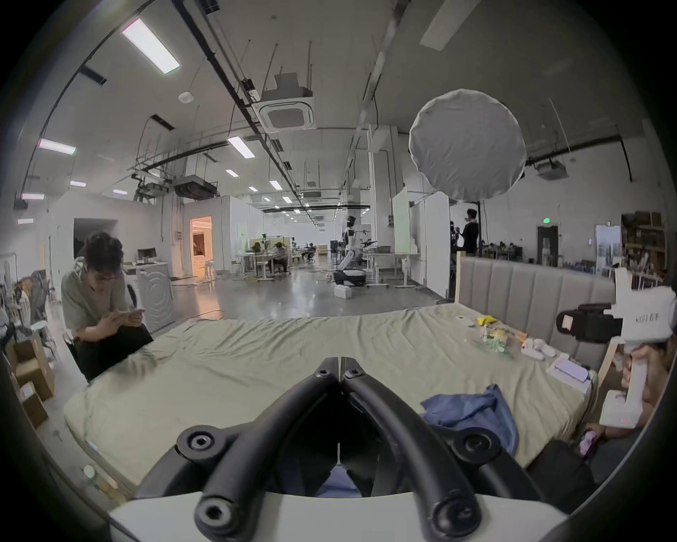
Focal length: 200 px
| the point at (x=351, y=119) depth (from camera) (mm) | 5471 |
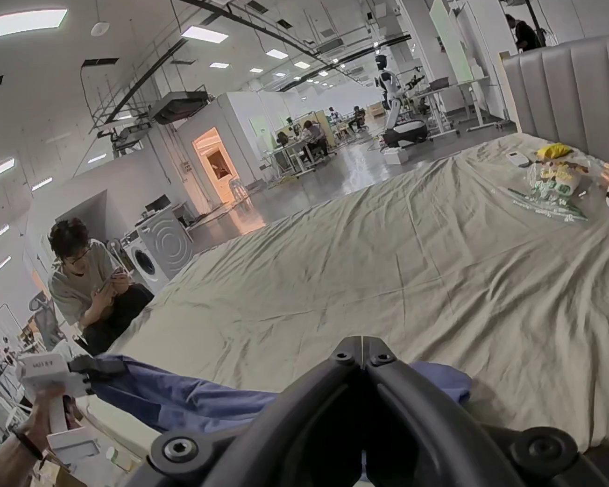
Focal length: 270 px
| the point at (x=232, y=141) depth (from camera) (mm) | 7331 |
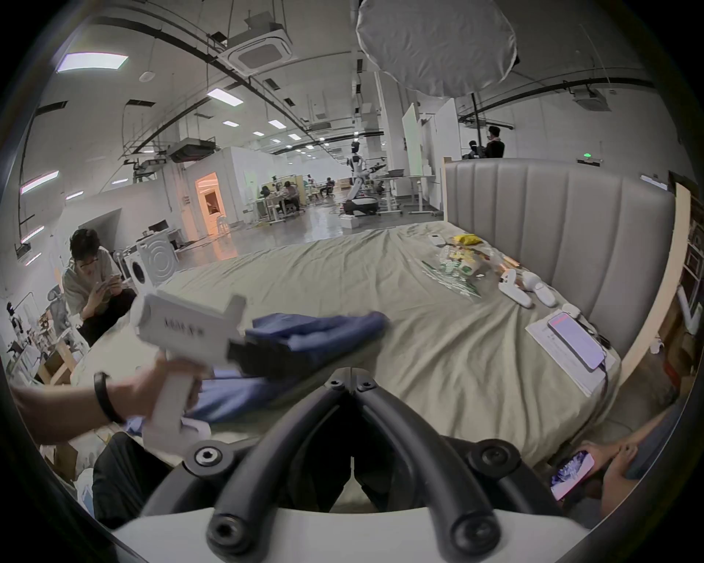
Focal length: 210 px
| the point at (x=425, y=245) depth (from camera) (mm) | 829 |
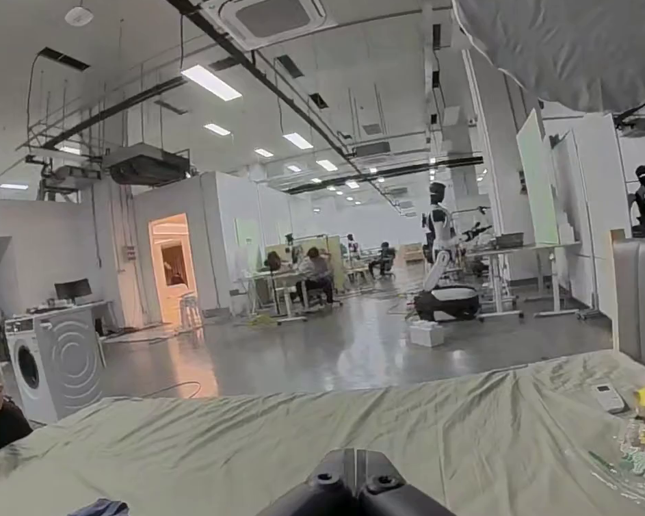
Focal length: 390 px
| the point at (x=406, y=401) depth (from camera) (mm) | 1005 |
